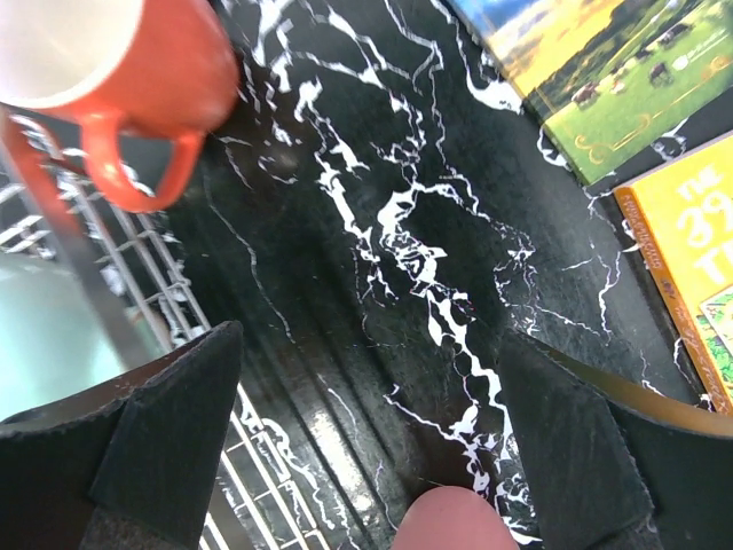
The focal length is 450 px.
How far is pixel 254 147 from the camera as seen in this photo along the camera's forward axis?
247mm

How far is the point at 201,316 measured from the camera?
26.0 centimetres

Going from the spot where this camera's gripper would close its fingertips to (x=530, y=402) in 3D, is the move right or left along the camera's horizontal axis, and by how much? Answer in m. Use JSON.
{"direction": "right", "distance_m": 0.044}

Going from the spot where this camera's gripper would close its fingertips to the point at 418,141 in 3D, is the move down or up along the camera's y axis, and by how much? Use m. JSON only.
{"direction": "up", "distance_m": 0.092}

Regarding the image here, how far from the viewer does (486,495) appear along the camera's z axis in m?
0.249

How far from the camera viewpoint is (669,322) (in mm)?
228

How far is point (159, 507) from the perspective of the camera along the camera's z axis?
0.095 metres

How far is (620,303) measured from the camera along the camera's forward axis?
0.756ft

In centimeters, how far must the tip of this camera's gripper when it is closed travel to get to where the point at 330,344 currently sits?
10.6

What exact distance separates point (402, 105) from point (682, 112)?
0.133 metres

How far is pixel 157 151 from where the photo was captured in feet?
0.838

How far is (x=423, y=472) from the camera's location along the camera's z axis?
253mm

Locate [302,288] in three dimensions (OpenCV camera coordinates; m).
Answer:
(-0.038, 0.005, 0.251)

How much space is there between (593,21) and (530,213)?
94 millimetres

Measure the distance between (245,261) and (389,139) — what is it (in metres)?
0.105

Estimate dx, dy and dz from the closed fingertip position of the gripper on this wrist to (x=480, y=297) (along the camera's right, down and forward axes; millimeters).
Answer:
(60, -10, 90)

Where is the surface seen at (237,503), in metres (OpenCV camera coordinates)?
(-0.081, 0.135, 0.269)

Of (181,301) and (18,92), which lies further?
(181,301)

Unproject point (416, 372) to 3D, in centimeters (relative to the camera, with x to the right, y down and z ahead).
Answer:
(2.5, 5.1, 24.7)

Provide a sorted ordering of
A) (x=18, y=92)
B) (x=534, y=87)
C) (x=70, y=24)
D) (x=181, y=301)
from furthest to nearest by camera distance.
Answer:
(x=181, y=301)
(x=534, y=87)
(x=70, y=24)
(x=18, y=92)

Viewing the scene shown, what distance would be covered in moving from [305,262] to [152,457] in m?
0.164

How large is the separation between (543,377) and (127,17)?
0.166m

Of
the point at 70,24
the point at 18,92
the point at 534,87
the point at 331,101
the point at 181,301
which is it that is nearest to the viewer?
the point at 18,92

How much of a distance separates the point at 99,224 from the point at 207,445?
7.83 inches

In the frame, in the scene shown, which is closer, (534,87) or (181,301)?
(534,87)

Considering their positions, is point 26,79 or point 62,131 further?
point 62,131

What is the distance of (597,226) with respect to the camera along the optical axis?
22.8 cm
